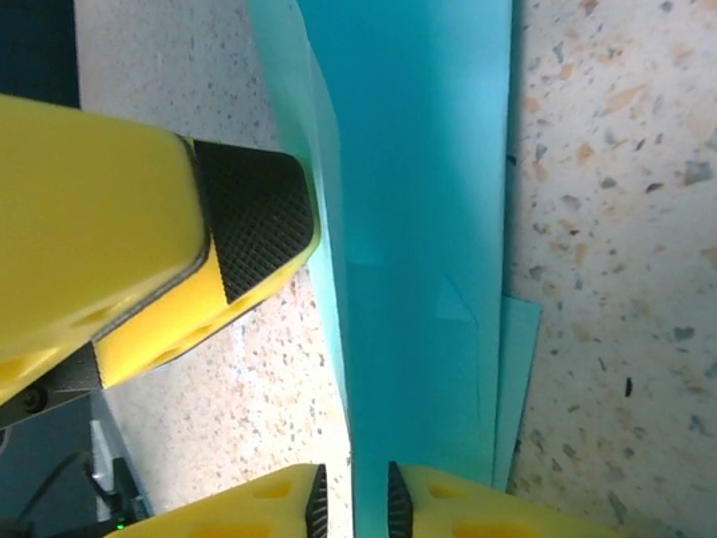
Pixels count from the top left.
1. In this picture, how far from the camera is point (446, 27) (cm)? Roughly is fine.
9 cm
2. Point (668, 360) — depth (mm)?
68 mm
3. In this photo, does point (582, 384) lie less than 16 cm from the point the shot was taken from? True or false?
true
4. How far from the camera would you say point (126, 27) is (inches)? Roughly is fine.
13 in
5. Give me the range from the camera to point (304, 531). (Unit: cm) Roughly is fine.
7 cm
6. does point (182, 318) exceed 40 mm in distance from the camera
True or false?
true
